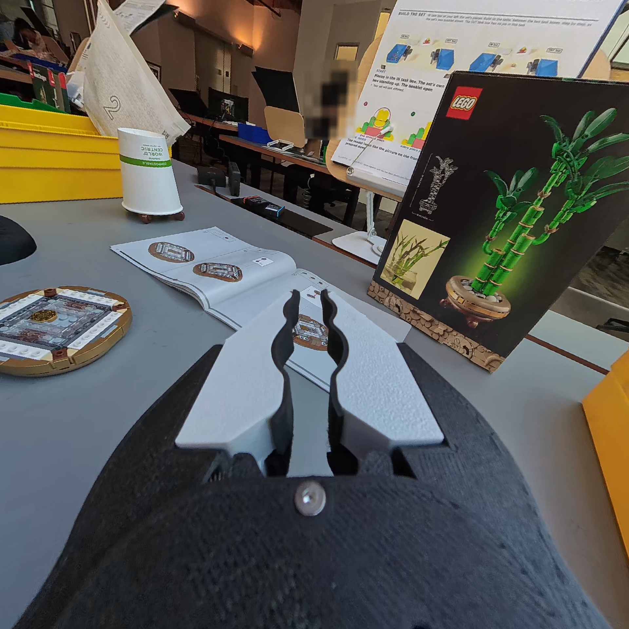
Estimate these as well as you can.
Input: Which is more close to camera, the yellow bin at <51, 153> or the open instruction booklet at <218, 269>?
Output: The open instruction booklet.
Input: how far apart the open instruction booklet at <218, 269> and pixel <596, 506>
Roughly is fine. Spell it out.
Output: Four hundred twenty-seven millimetres.
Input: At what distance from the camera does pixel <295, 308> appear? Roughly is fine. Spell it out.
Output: One hundred twenty-nine millimetres.
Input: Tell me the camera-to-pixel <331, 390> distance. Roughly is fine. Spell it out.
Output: Seventy-nine millimetres.
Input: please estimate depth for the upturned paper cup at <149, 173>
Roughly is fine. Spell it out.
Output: Four hundred eight millimetres.
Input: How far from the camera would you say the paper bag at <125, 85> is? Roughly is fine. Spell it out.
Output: Four hundred ninety-two millimetres.
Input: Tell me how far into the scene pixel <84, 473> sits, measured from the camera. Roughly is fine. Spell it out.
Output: One hundred fifty-four millimetres.
